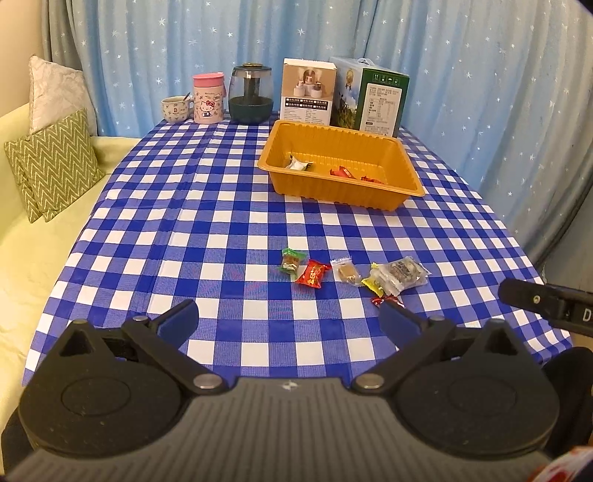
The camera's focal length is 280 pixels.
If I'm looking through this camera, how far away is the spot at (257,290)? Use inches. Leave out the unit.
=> 12.7
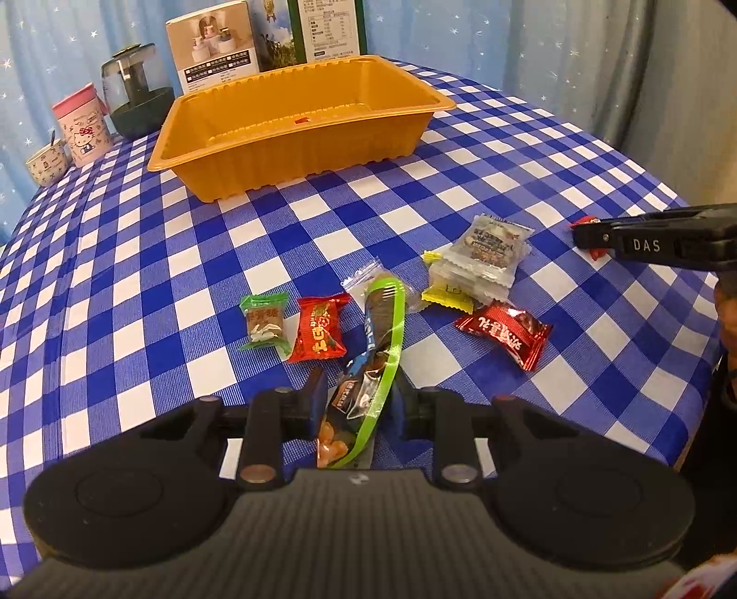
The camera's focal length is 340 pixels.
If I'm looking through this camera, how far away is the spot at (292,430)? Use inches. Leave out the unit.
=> 3.5
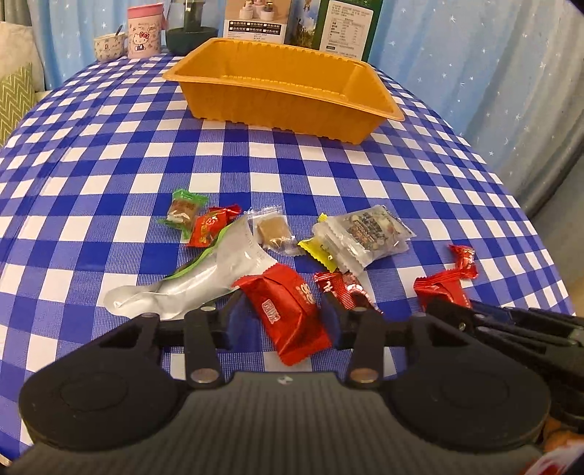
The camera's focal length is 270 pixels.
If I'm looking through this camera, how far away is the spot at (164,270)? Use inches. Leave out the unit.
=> 6.9
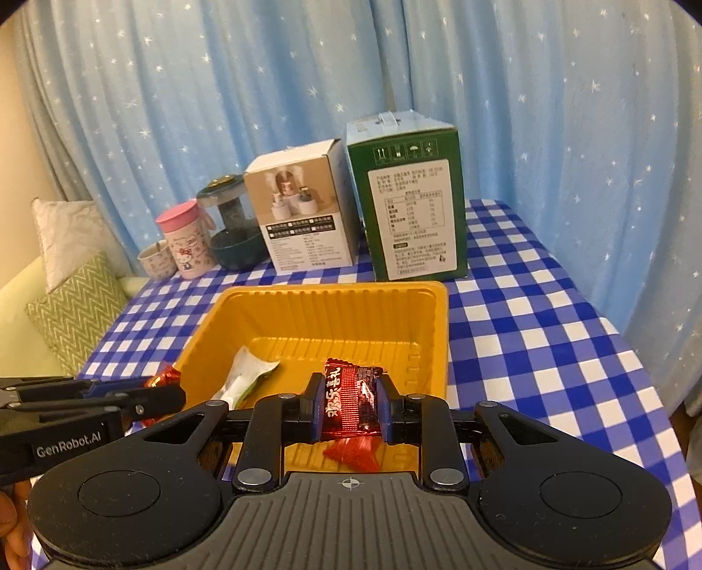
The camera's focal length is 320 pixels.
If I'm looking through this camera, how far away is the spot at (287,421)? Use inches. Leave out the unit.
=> 3.5
